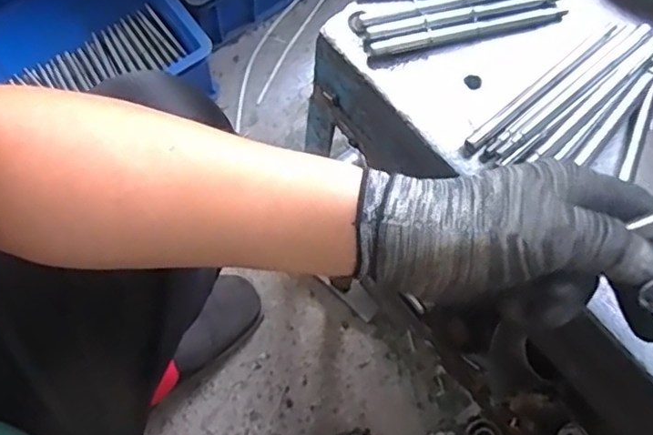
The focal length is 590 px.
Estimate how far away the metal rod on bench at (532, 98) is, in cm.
45.8
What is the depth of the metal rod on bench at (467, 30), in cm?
48.0
